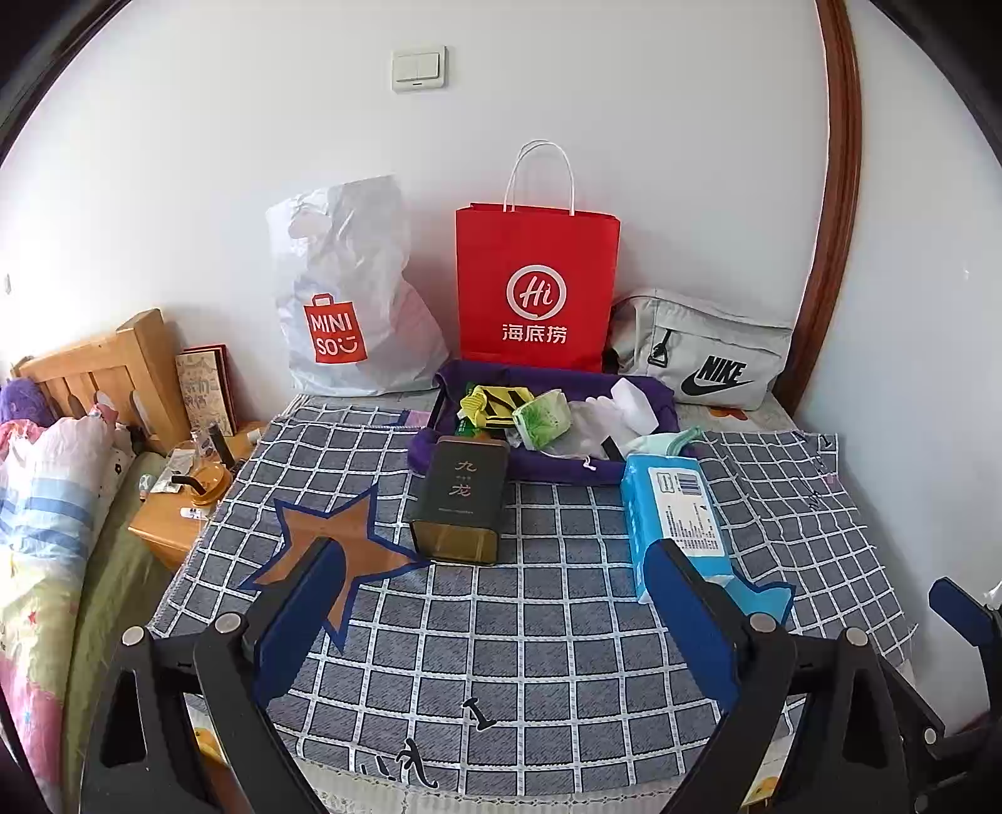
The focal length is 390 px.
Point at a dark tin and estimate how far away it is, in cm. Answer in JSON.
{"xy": [461, 498], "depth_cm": 34.9}
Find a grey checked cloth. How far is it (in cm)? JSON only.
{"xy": [533, 614], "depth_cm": 32.3}
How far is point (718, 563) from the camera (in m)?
0.30
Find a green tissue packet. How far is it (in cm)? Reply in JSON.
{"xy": [542, 418], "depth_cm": 48.3}
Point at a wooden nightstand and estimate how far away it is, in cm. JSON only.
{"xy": [182, 501], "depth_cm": 58.5}
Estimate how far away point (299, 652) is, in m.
0.07
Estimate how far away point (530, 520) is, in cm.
41.0
